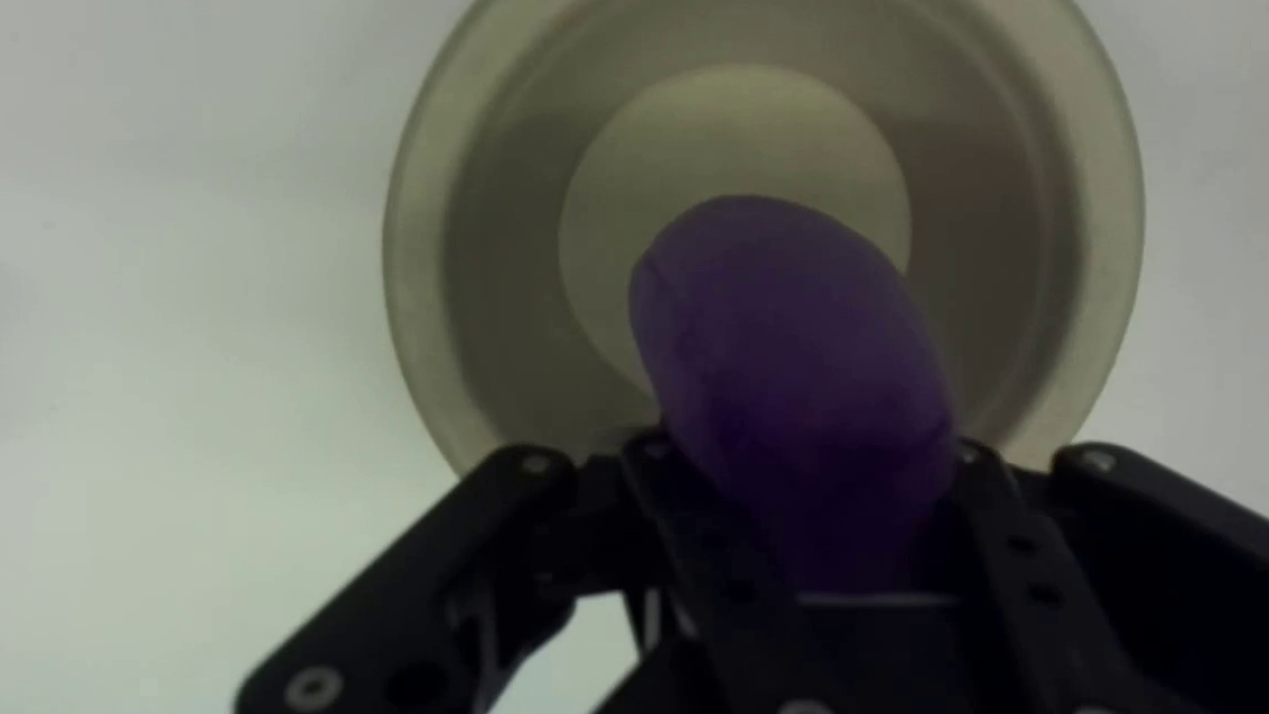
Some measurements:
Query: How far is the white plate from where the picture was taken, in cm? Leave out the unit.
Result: 17.5
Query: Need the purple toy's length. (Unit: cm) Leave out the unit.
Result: 6.6
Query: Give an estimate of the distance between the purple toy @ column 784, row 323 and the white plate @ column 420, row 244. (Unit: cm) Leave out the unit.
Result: 8.2
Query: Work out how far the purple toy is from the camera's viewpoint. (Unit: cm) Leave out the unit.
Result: 13.0
